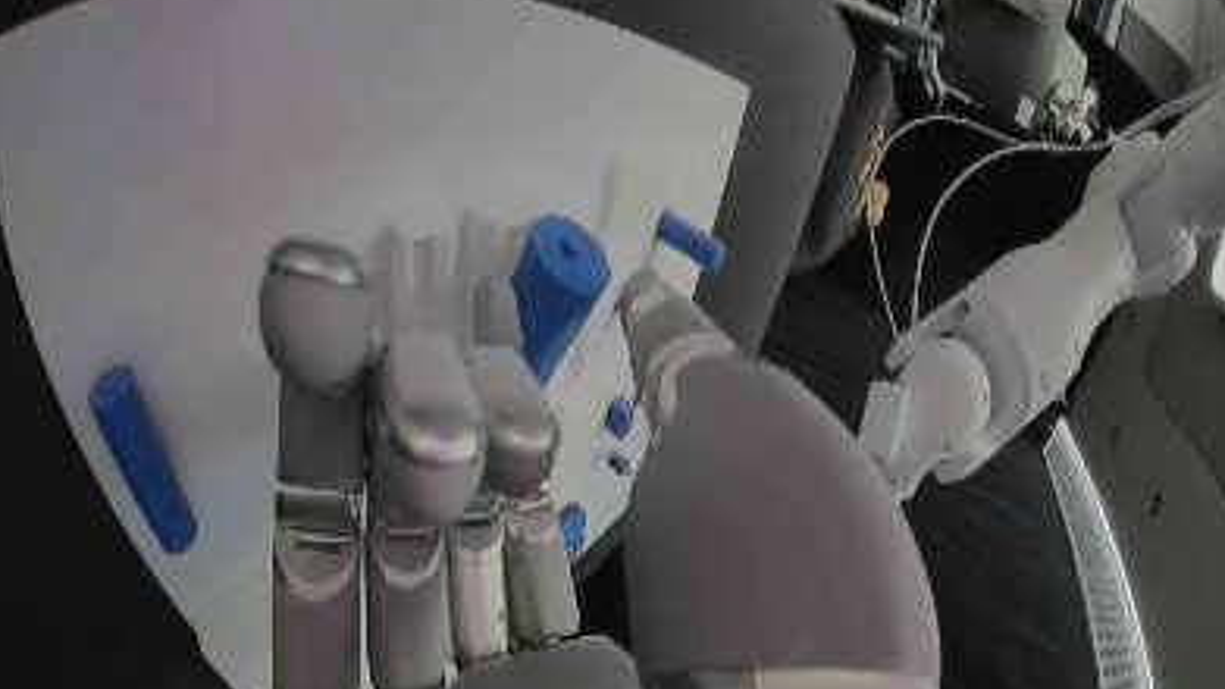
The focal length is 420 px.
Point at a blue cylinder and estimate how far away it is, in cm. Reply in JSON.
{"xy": [559, 274], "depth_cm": 15.5}
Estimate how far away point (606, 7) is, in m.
0.154
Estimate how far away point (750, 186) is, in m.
0.361
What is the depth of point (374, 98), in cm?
10.4
